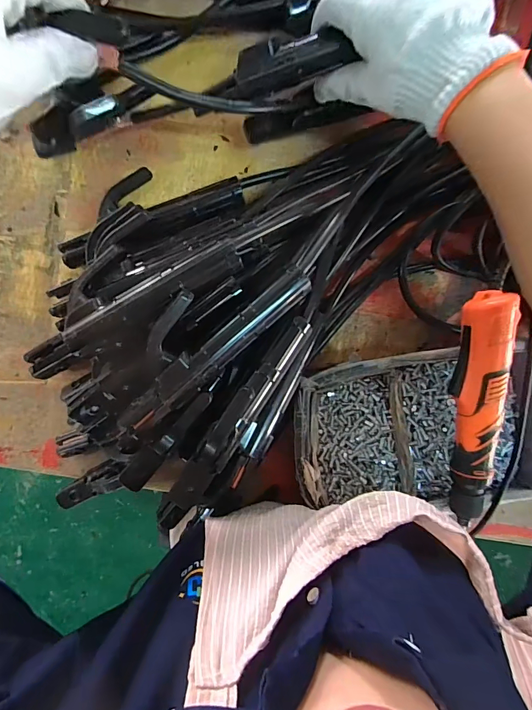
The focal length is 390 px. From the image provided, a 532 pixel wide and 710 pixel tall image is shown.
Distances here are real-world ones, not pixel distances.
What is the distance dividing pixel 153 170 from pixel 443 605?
45.4 cm

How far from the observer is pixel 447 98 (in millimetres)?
295

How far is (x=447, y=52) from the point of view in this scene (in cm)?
29.3

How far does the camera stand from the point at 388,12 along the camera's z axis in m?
0.303

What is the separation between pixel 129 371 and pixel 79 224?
0.190 m

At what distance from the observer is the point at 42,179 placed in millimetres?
422

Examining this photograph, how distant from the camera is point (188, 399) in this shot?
0.326 m

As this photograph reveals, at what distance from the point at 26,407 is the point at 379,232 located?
42.5 centimetres

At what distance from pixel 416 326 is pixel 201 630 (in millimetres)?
371

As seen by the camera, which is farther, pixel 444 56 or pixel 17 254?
pixel 17 254

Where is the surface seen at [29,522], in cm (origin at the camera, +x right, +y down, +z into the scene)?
(-75.0, 53.4, 115.9)

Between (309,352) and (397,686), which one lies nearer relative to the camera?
(397,686)

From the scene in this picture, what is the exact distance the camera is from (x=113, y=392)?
0.346 metres

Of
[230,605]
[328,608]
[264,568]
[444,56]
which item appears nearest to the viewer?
[328,608]

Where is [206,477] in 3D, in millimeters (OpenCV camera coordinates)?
(-54, 111, 338)

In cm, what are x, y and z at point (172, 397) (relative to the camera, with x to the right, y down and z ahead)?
(-7.7, 3.6, 31.3)

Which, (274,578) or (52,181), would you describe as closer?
(274,578)

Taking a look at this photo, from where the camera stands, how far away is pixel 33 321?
42.4cm

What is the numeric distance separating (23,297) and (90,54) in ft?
0.815

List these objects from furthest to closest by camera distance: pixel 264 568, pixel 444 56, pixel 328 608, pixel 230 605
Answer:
pixel 444 56 → pixel 264 568 → pixel 230 605 → pixel 328 608

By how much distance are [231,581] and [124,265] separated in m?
0.269

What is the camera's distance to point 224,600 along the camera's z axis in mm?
237

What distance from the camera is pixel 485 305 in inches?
14.32
